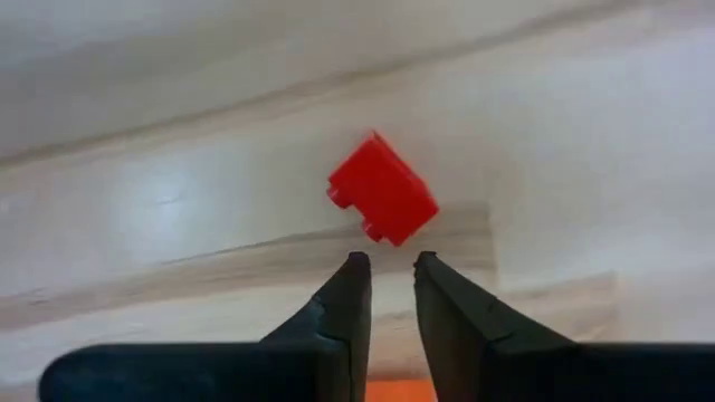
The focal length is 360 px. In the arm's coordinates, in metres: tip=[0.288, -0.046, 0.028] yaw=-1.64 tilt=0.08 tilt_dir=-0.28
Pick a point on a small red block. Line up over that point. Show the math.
Small red block: at (383, 203)
Spot straight below the gripper: (389, 247)
Gap right in the picture ~ -0.002 m
Gap up in the picture ~ 0.016 m
Picture right, in the arm's axes = (cos(yaw), sin(yaw)) = (cos(-1.64), sin(-1.64)) = (-0.069, -0.998)
Picture up, in the arm's axes = (-sin(yaw), cos(yaw)) = (0.998, -0.069)
Move = gap right * picture right + gap up * picture up = -0.002 * (-0.069, -0.998) + 0.016 * (0.998, -0.069) = (0.016, 0.001) m
New position = tip + move = (0.288, -0.046) + (0.016, 0.001) = (0.304, -0.045) m
Length of the move = sqrt(0.016**2 + 0.001**2) = 0.016 m
Lined up before moving (within 0.02 m)? 0.016 < 0.02, so yes
